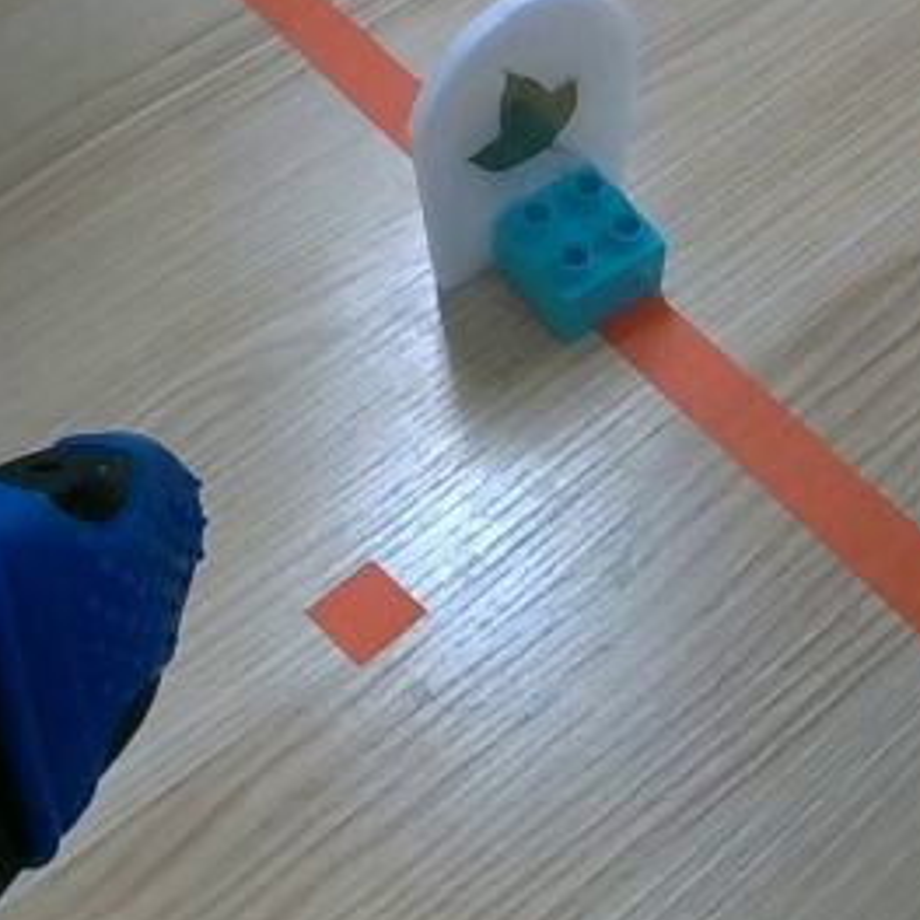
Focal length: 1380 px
Is the breadth of the light blue toy brick smaller than 2 cm? Write 1 for yes and 0 for no. Answer: 0
What's the z-distance of the light blue toy brick from the camera in cm? Answer: 34.4
